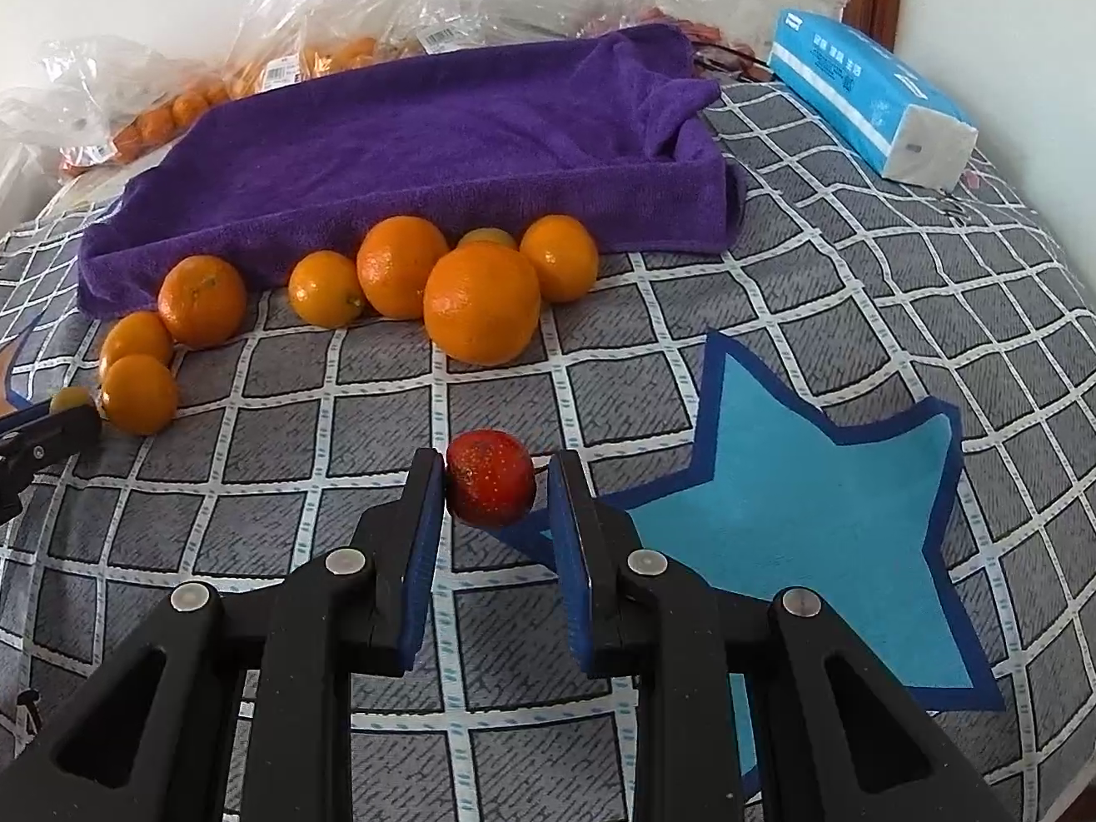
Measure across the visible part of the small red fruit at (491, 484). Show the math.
True size ≈ 2.4 cm
Edges: (488, 429), (494, 529)
Size in the image = √((494 - 488)² + (529 - 429)²) = 100 px
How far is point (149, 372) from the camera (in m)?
0.172
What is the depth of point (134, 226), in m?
0.242
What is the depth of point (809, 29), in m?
0.263
